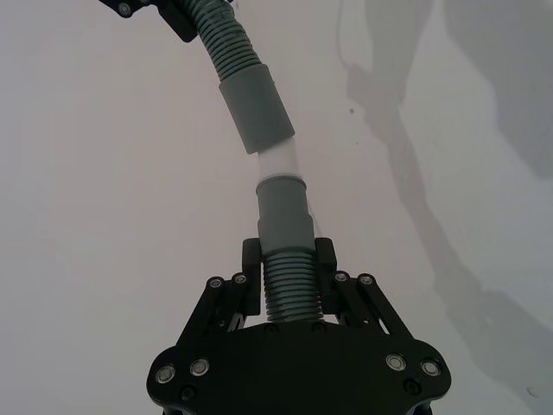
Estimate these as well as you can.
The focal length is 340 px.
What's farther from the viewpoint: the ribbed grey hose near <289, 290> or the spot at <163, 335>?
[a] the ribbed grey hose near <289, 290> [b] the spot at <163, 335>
[b]

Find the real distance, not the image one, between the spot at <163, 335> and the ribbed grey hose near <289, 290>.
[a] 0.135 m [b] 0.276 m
[b]

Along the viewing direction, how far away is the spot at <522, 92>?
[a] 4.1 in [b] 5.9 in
[b]

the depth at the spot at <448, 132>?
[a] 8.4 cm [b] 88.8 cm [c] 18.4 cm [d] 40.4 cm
[c]

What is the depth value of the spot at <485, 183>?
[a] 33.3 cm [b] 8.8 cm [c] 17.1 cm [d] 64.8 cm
[c]

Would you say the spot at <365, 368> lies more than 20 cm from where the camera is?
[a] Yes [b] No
[b]

